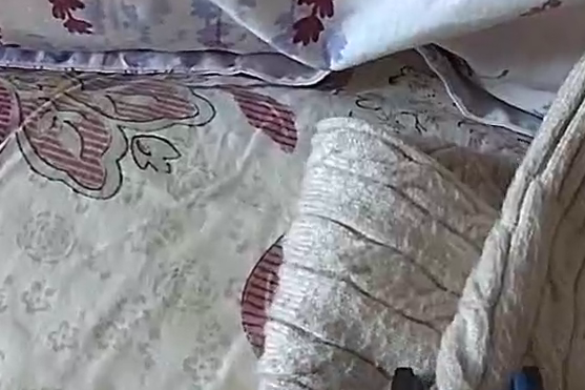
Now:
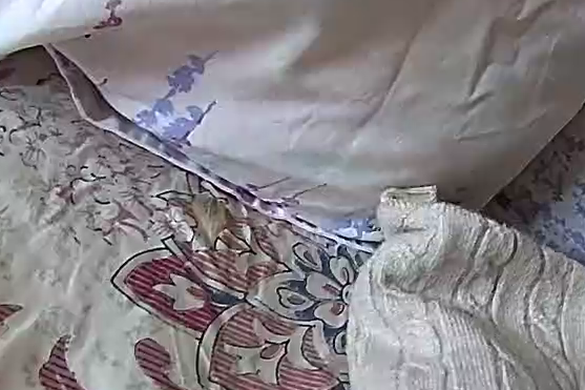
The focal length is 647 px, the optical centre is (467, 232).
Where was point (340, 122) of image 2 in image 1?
out of view
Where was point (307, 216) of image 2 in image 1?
out of view
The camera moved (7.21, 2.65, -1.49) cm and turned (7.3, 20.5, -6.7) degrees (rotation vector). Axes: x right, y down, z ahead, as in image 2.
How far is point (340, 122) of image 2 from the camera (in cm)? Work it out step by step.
In image 1: out of view, so can't triangulate
Depth by eye: about 20.5 cm
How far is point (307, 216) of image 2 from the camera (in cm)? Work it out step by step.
In image 1: out of view, so can't triangulate
Depth by eye: about 24.9 cm
